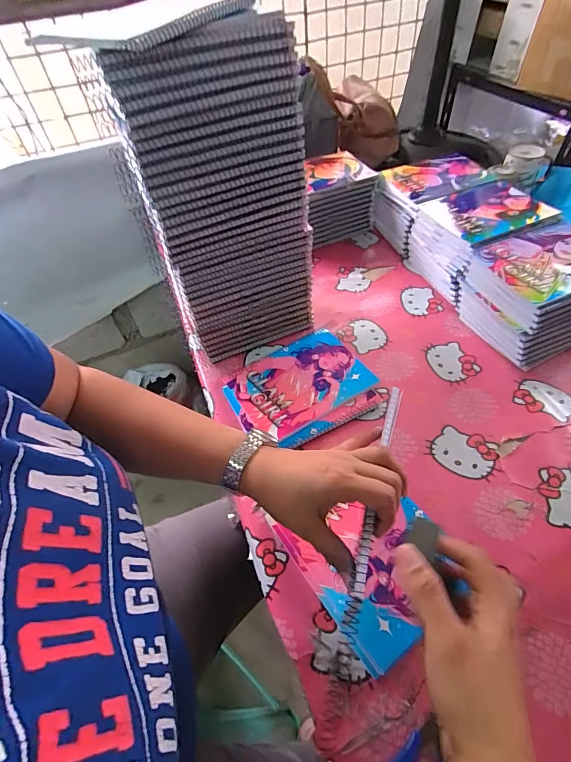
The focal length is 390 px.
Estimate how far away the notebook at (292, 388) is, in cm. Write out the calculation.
Endpoints: (242, 426), (361, 361)
Real span ≈ 21.0 cm
Span in pixels = sqrt((361 - 242)^2 + (426 - 361)^2) = 136 px
Depth = focal length * real span / span in pixels = 390 * 21.0 / 136 = 60.2 cm
